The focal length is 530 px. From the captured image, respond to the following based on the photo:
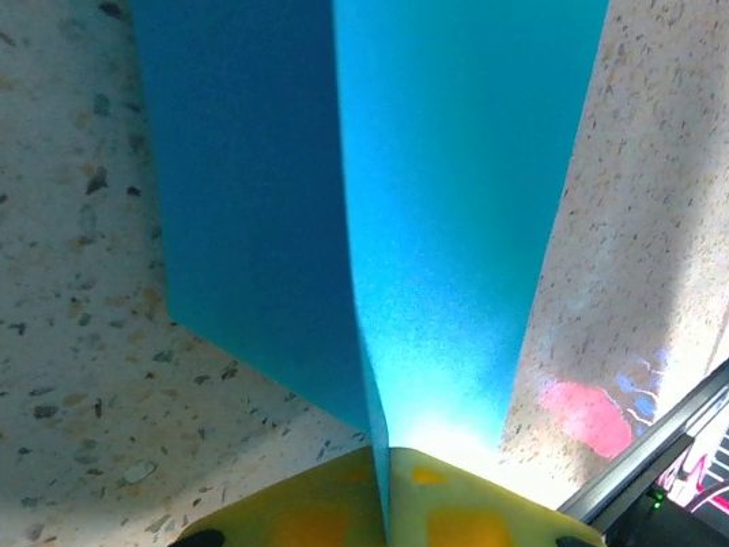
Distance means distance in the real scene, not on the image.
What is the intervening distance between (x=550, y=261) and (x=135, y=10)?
0.403 feet

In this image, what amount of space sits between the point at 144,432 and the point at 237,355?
0.071ft

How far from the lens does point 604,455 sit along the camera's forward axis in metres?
0.277

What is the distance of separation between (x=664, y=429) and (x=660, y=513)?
0.183ft

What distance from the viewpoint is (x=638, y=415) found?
0.964ft

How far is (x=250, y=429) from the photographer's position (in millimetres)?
98

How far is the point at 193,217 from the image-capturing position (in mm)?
68

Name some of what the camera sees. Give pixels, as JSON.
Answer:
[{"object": "paper", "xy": [463, 161]}]

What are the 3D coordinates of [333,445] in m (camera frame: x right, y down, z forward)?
(-0.007, 0.038, 0.116)

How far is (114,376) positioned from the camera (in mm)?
76

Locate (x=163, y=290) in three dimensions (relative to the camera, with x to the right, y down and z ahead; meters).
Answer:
(-0.029, 0.002, 0.076)

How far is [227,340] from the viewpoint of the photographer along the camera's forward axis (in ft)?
0.247

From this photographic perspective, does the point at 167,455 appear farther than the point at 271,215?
Yes

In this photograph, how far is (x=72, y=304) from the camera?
0.224 feet

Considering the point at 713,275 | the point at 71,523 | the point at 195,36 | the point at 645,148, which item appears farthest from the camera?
the point at 713,275

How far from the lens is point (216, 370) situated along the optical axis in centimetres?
8.8

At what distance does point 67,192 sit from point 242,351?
0.098 feet
